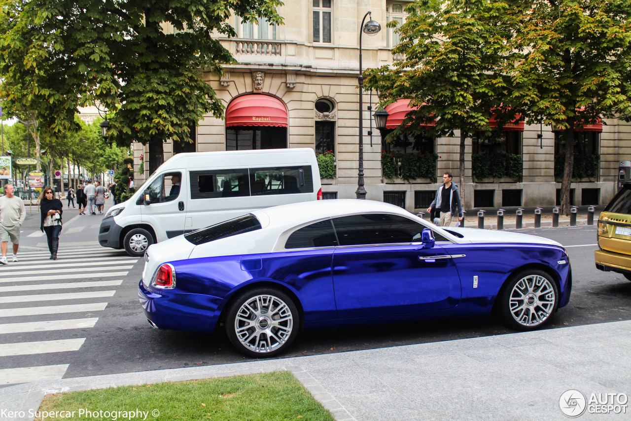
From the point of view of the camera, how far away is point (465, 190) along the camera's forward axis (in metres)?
24.3

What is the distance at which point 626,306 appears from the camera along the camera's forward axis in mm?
6609

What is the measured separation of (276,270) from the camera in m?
4.72

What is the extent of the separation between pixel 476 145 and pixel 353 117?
23.2 feet

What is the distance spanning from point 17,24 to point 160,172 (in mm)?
6171

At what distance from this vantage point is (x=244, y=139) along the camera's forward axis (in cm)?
2286

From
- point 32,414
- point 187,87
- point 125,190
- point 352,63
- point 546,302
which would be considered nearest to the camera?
point 32,414

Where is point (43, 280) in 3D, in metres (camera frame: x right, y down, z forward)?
(-5.15, 1.32, 9.05)

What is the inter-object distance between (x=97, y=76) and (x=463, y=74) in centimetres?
1280

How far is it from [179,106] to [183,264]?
1109 cm

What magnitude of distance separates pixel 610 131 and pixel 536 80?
1270 cm

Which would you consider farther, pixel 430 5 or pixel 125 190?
pixel 125 190

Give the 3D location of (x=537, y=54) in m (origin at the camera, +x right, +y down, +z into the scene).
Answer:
(8.36, -5.88, 18.06)

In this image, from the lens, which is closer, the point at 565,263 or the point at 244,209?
the point at 565,263

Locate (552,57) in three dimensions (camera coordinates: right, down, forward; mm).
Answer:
(9230, -5942, 18609)

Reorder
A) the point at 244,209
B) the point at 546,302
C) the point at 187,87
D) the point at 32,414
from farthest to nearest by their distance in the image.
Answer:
1. the point at 187,87
2. the point at 244,209
3. the point at 546,302
4. the point at 32,414

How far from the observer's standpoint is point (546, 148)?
26.2m

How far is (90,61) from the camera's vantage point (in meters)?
13.8

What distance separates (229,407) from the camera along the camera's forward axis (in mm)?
3291

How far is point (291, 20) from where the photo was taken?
2227 centimetres

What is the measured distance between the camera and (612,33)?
17.8 meters

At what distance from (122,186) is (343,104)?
14.7 metres
